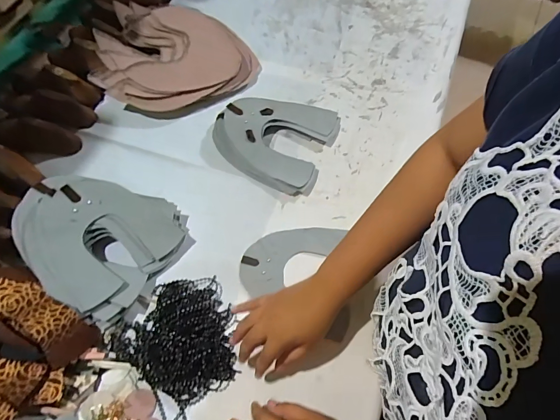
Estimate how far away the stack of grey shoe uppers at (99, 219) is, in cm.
47.2
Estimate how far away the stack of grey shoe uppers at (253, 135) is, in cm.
54.4
